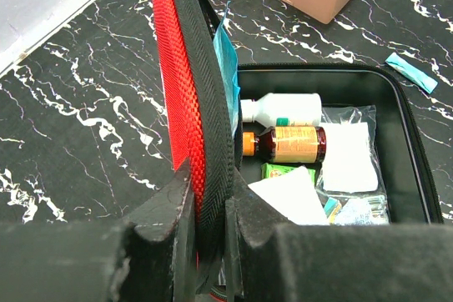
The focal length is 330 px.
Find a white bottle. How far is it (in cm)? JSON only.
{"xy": [277, 108], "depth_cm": 40.1}
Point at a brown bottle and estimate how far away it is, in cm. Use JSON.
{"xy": [281, 143], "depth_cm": 37.9}
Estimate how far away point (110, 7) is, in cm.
54.9
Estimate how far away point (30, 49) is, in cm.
52.2
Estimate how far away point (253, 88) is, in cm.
41.1
